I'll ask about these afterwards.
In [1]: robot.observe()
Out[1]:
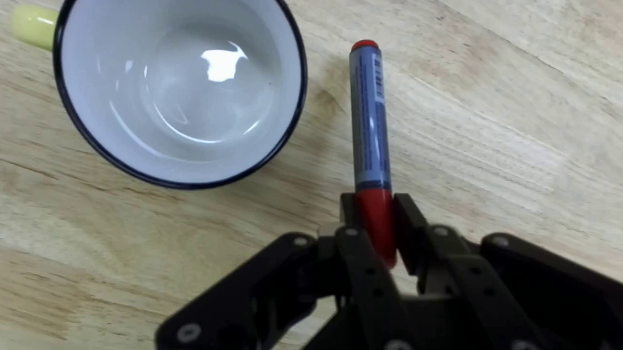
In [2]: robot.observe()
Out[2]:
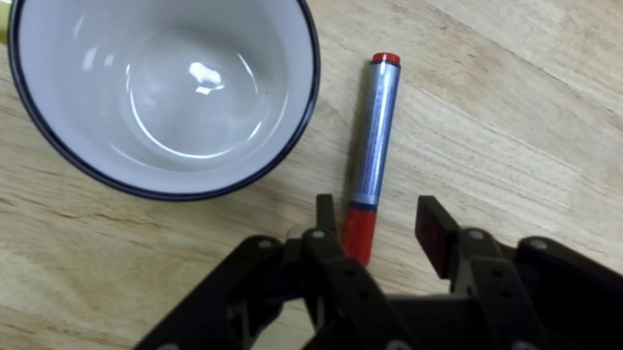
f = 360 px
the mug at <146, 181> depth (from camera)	4.7 inches
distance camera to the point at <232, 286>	3.8 inches
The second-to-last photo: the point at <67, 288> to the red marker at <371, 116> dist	8.7 inches
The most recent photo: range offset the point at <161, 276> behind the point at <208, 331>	4.7 inches
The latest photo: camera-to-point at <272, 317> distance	4.7 inches
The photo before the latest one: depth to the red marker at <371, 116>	7.2 inches
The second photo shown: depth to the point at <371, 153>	8.3 inches
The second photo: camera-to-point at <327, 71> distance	8.6 inches
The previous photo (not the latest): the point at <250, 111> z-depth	8.7 inches
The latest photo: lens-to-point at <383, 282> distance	9.2 inches
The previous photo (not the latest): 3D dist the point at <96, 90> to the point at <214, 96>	3.4 inches
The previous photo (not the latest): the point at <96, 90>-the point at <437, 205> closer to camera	the point at <96, 90>
